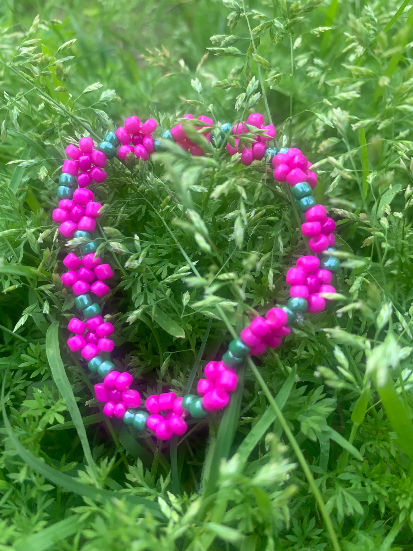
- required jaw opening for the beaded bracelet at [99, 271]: 63 mm.
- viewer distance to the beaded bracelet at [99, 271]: 124 mm.
